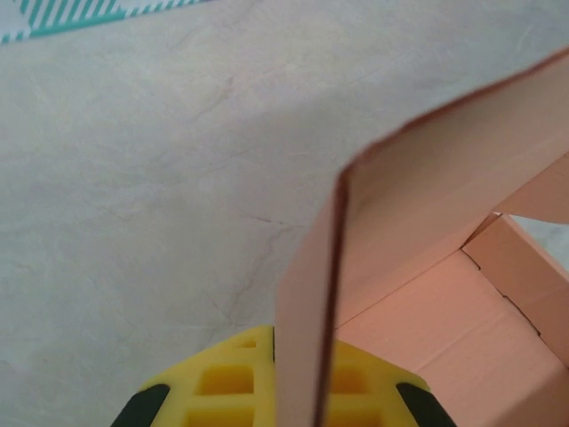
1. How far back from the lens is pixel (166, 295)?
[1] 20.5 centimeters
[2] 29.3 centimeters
1
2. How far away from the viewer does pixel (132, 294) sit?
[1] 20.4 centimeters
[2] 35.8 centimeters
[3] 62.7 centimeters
1
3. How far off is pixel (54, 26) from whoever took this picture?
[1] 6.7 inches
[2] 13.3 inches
2
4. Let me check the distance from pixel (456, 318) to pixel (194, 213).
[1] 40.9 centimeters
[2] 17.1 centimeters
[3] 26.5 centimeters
2
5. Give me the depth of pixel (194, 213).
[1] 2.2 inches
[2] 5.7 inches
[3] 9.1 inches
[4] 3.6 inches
3
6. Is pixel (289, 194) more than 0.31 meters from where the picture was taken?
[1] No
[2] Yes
1
